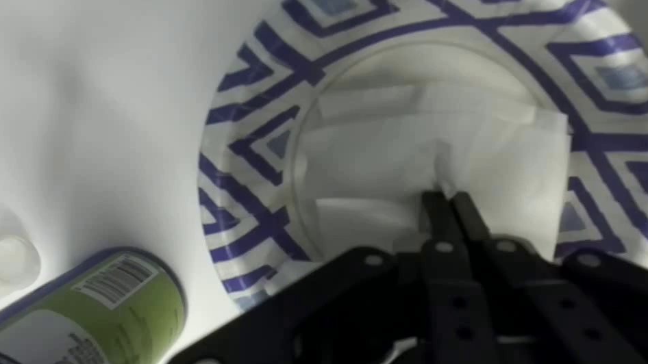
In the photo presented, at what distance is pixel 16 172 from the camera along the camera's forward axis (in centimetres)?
21.8

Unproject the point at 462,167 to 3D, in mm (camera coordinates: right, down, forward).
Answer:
(46, -5, 164)

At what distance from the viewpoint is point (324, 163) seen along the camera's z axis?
0.178 metres

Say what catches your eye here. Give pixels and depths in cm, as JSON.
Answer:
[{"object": "folded white tissue", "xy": [508, 155], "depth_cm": 16.4}, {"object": "patterned paper bowl", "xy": [247, 128], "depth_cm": 18.0}]

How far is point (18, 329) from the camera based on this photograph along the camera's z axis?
152mm

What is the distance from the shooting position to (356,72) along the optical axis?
18.5 centimetres

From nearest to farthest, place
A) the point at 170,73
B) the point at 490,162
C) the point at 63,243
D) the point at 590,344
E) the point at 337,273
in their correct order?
the point at 590,344
the point at 337,273
the point at 490,162
the point at 170,73
the point at 63,243

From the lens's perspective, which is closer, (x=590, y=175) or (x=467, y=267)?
(x=467, y=267)

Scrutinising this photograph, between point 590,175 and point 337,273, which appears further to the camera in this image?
point 590,175

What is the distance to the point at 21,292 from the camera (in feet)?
0.753

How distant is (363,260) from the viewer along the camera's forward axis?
119 mm

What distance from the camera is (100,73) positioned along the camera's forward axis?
0.203 m

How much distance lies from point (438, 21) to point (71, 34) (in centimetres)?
14.1

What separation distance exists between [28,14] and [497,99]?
180mm

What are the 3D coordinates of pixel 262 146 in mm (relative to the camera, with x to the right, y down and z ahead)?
(-22, -13, 182)

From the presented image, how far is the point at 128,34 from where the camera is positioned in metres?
0.197

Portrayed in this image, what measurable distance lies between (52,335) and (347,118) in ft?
0.373

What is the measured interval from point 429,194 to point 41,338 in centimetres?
12.4
